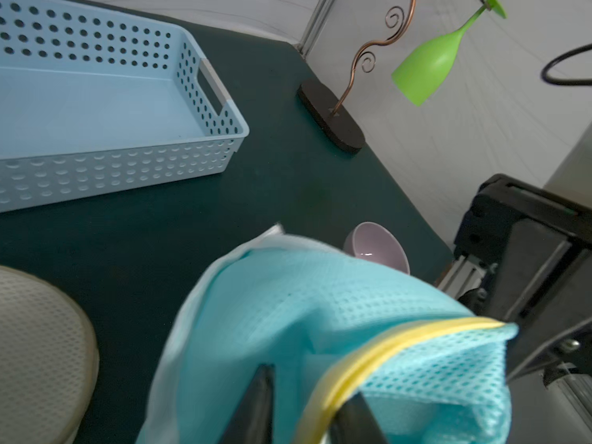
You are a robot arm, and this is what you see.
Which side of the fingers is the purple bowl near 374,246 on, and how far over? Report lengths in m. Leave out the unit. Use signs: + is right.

0.125

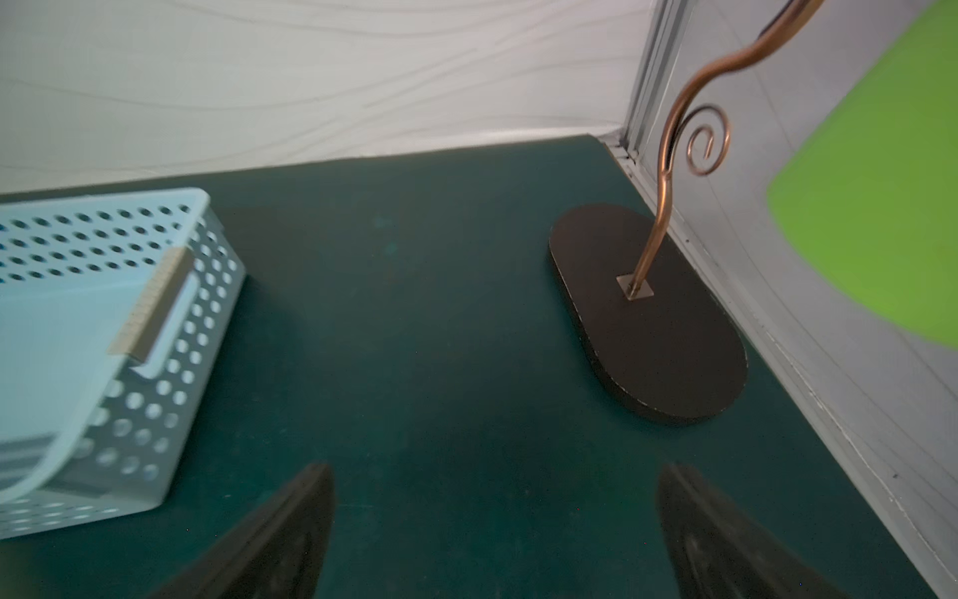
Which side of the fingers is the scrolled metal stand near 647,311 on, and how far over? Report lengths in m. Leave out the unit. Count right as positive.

0.139

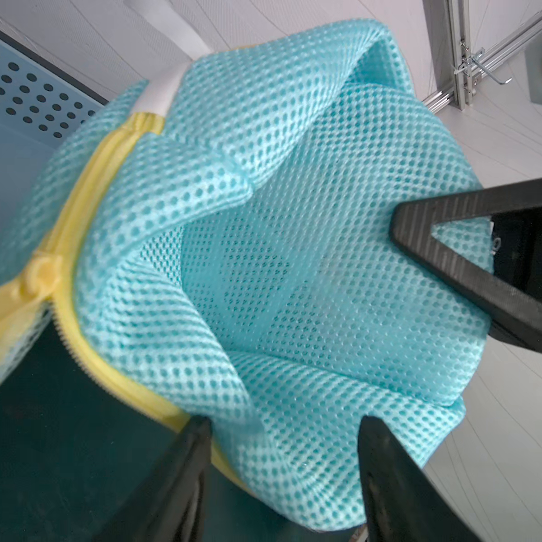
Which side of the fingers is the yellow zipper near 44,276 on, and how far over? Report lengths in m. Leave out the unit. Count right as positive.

-0.059

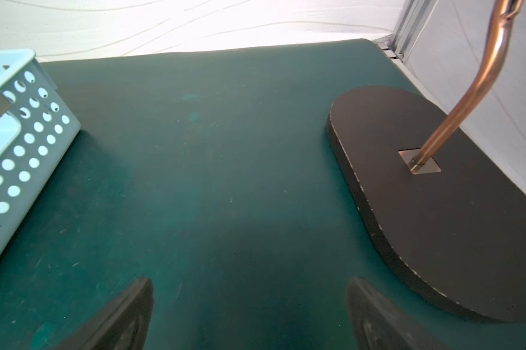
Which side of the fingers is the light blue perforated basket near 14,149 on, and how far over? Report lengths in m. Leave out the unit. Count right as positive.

-0.203

